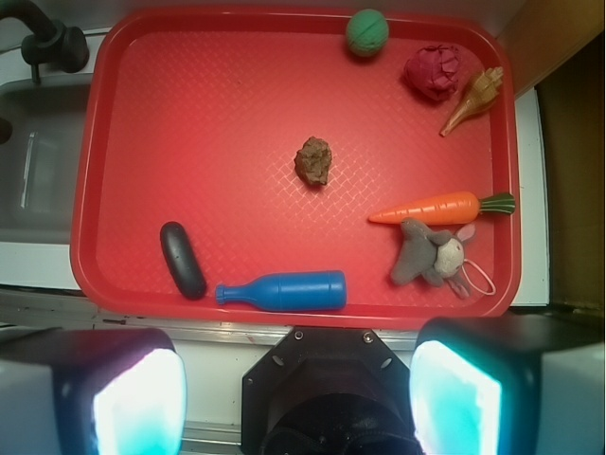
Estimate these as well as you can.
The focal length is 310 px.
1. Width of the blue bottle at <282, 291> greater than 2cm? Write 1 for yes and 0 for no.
1
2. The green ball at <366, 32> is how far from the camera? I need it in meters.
About 0.301m.
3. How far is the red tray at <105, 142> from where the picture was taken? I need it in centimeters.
About 32.6cm.
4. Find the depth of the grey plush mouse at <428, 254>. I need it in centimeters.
About 28.1cm.
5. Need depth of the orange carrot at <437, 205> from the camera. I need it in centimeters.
About 29.7cm.
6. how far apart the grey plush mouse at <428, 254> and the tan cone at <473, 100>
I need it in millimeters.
About 165mm.
